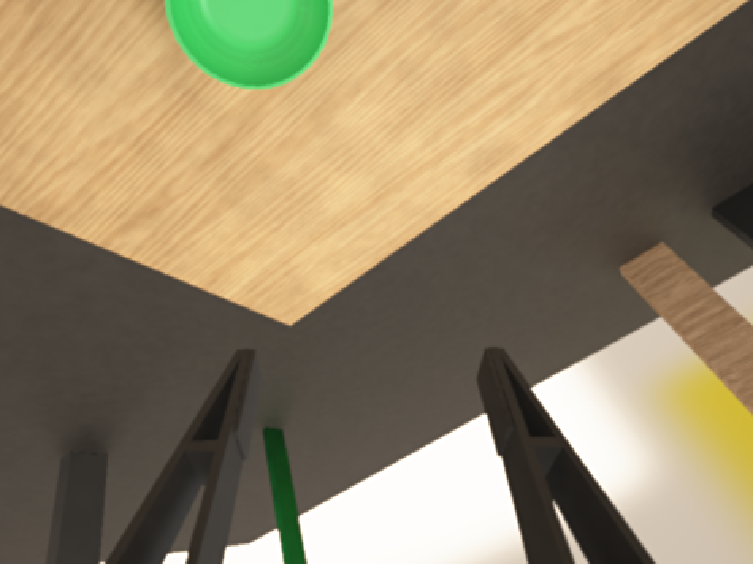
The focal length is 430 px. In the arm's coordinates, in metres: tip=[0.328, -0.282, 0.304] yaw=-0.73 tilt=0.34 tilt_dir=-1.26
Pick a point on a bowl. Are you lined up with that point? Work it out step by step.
Bowl: at (248, 0)
Where the gripper would land: (242, 7)
Error right in the image ≈ 0.004 m
Error up in the image ≈ 0.004 m
Image right, in the arm's axes = (cos(yaw), sin(yaw)) = (cos(-0.73), sin(-0.73)) = (0.745, -0.667)
Image up, in the arm's axes = (-sin(yaw), cos(yaw)) = (0.667, 0.745)
Move = error right * image right + error up * image up = 0.004 * (0.745, -0.667) + 0.004 * (0.667, 0.745) = (0.006, 0.000) m
Goal = tip + move = (0.328, -0.282) + (0.006, 0.000) = (0.334, -0.282) m
Length of the move = sqrt(0.006^2 + 0.000^2) = 0.006 m
Lined up (within 0.02 m)? 0.006 < 0.02, so yes
